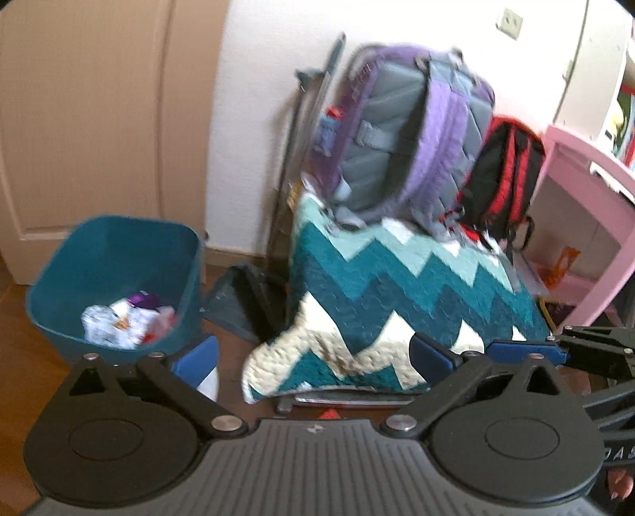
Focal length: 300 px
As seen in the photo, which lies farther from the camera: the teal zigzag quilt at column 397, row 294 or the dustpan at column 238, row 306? The dustpan
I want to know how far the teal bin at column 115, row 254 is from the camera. About 43.1 cm
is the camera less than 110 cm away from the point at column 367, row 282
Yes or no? Yes
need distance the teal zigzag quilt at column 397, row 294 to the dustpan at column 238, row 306 About 53.9 cm
